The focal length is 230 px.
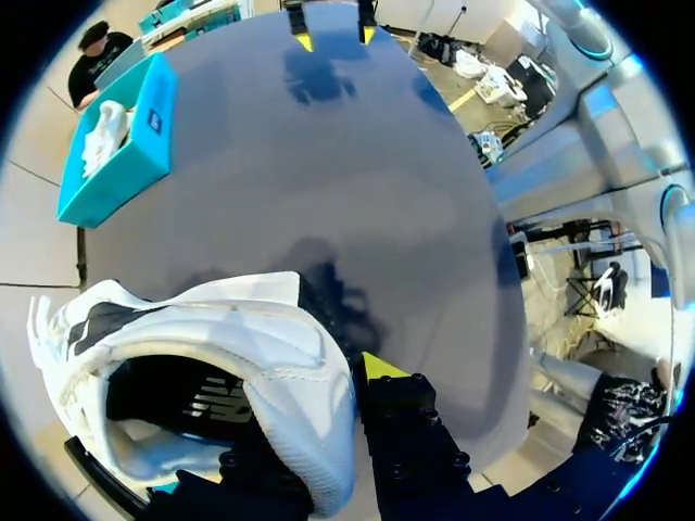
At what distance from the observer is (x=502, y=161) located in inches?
25.88

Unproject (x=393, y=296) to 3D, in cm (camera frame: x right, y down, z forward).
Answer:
(8.0, 5.2, 37.5)

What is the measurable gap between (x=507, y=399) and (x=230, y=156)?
2.698ft

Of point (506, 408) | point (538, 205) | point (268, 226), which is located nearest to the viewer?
point (268, 226)

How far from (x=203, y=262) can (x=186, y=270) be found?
0.041 m

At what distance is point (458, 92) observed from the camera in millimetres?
1362

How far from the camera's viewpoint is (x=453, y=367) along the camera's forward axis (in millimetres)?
381

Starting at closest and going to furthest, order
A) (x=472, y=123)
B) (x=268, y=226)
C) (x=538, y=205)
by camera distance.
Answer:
(x=268, y=226) → (x=538, y=205) → (x=472, y=123)

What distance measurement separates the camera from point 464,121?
1329mm

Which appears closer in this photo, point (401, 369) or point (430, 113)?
point (401, 369)

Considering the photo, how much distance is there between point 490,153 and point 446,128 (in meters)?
0.733

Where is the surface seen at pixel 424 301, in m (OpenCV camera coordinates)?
(0.136, 0.062, 0.381)

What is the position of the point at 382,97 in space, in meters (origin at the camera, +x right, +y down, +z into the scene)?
(0.082, -0.372, 0.402)

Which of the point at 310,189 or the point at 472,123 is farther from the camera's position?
the point at 472,123

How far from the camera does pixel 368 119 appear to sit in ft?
1.290

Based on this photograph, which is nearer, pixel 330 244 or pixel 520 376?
pixel 330 244

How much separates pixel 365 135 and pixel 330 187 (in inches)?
5.29

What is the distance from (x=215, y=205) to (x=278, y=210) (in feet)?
0.392

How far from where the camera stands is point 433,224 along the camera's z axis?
0.392m

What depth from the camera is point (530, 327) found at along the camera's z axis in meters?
1.273

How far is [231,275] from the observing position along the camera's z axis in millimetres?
346

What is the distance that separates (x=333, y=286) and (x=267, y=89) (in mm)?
447

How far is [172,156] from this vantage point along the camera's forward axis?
34.1cm
